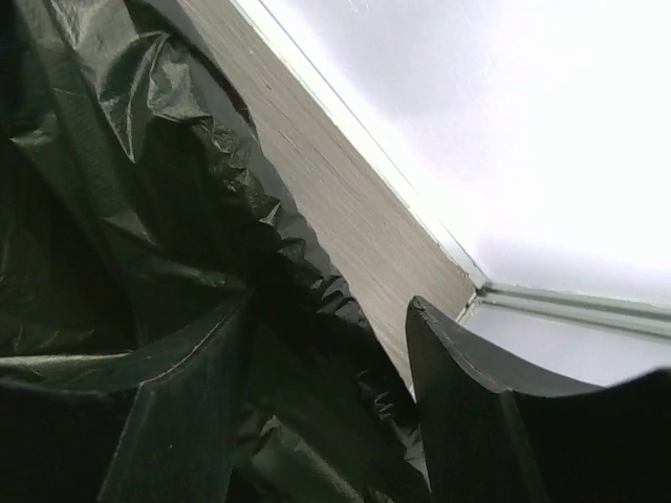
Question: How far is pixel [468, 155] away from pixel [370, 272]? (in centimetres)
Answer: 18.2 centimeters

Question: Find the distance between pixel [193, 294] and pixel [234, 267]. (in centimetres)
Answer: 2.3 centimeters

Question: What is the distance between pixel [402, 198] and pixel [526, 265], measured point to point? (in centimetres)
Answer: 18.9 centimeters

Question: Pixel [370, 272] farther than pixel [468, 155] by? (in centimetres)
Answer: 7.6 centimeters

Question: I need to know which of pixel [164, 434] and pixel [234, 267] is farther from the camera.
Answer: pixel [234, 267]

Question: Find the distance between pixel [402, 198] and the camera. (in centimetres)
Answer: 53.9 centimeters

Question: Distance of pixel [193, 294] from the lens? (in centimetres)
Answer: 14.9 centimeters

